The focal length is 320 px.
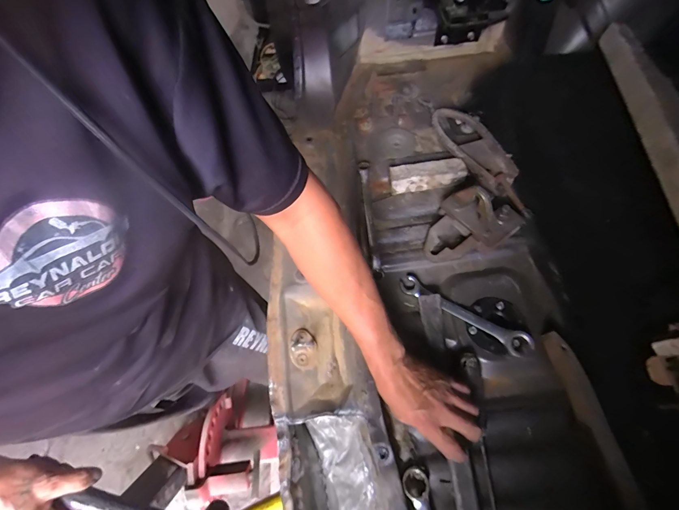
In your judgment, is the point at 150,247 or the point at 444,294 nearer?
the point at 150,247

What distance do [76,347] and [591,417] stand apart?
1.933 feet

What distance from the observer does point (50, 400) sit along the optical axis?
10.31 inches

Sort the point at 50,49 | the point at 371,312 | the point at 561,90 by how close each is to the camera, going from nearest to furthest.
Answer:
the point at 50,49 < the point at 371,312 < the point at 561,90

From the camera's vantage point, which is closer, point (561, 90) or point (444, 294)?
point (444, 294)

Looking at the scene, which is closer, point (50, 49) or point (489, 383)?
point (50, 49)

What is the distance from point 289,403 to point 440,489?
0.232 meters

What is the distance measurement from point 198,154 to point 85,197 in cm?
7.6

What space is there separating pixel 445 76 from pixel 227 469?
45.04 inches

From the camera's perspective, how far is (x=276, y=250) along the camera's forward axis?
0.576 metres

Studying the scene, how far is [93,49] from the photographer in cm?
16.3

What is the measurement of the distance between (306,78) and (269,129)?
502mm

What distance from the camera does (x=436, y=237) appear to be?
1.825 ft

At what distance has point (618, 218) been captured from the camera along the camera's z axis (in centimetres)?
46.7

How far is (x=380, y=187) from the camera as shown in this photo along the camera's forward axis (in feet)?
2.131

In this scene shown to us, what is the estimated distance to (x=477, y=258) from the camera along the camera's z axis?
1.861 ft

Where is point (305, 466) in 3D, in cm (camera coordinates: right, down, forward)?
(-5.1, 31.5, 47.7)

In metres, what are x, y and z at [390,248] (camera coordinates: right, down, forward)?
(0.094, -0.011, 0.583)

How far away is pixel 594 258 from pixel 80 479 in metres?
0.760

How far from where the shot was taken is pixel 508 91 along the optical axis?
63.1 cm

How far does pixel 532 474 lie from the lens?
0.429 metres

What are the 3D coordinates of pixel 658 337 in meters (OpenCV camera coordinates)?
(0.380, 0.098, 0.380)

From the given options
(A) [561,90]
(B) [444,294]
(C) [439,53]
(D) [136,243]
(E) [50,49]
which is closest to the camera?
(E) [50,49]
